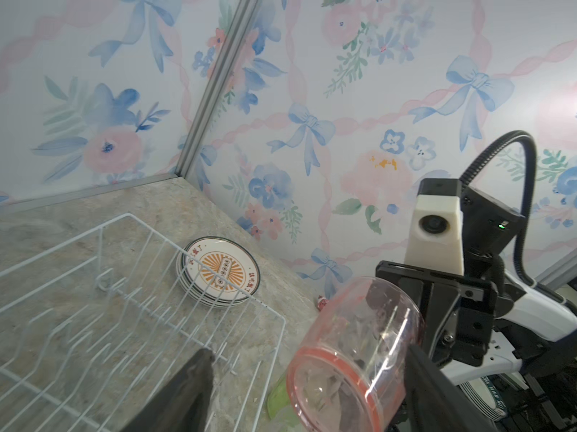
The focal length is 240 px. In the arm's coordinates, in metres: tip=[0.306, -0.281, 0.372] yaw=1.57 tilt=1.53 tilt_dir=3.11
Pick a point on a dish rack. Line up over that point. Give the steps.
Dish rack: pixel (86, 324)
Where the gripper would land: below the image
Error right in the image ~ -0.159 m
Error up in the image ~ 0.195 m
Image right, in the arm's axes = (cos(yaw), sin(yaw)) = (cos(1.57), sin(1.57)) = (0.001, 1.000)
Image up, in the arm's axes = (-sin(yaw), cos(yaw)) = (-1.000, 0.001)
Move = error right * image right + error up * image up = -0.159 * (0.001, 1.000) + 0.195 * (-1.000, 0.001) = (-0.195, -0.159) m
Target = tip + move = (0.306, -0.281) + (-0.195, -0.159) = (0.111, -0.440) m
Length of the move = sqrt((-0.195)**2 + (-0.159)**2) = 0.252 m
Lined up to begin with (within 0.02 m)? 0.252 >= 0.02, so no
